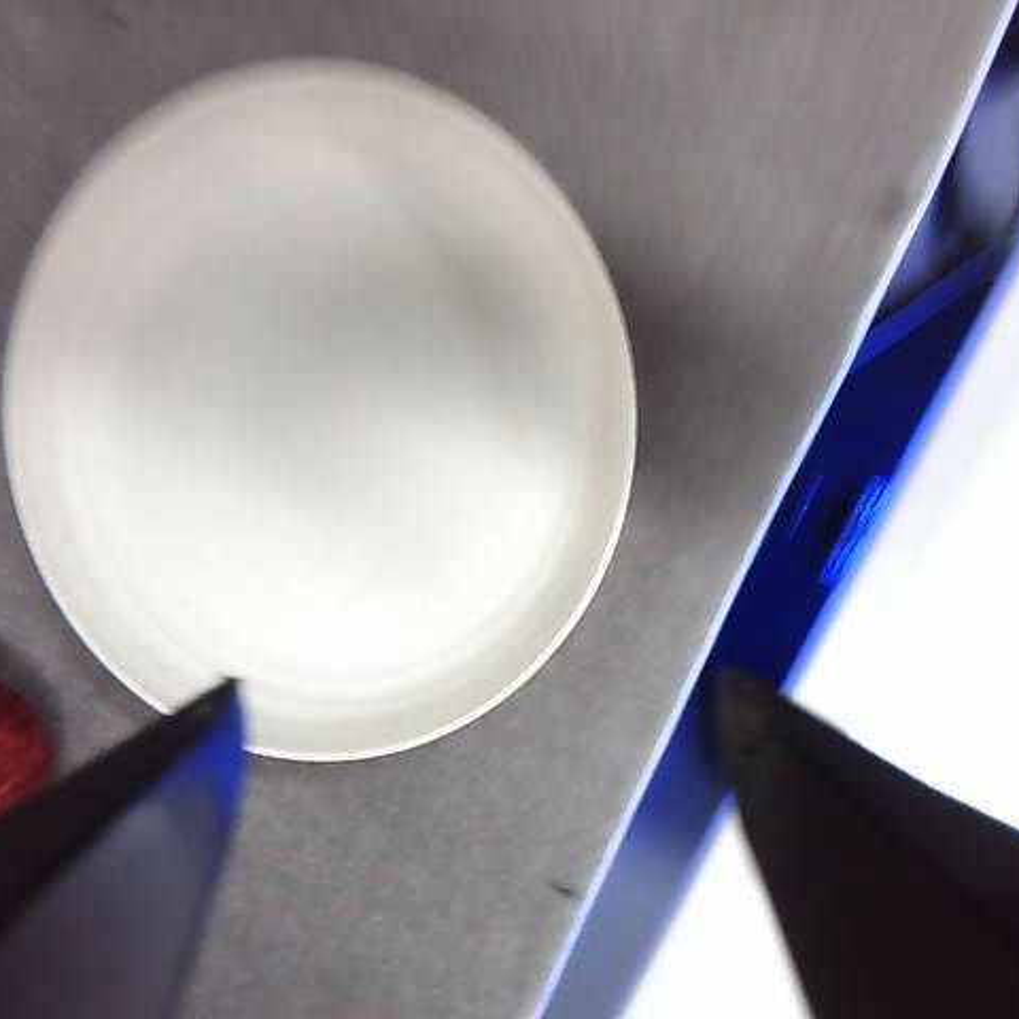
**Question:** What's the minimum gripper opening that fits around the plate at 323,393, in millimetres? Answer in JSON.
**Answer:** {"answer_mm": 203}

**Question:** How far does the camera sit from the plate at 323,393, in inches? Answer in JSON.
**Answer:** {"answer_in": 12}

